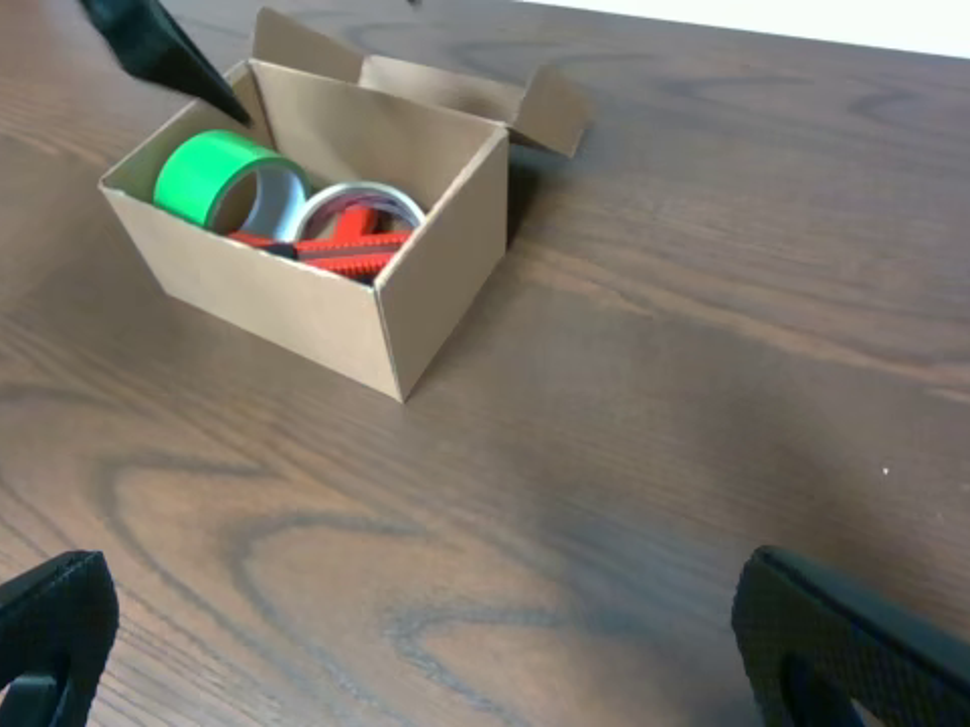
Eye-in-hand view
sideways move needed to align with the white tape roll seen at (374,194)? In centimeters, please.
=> 3.0 to the left
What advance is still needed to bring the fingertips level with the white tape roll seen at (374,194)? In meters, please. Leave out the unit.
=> 0.338
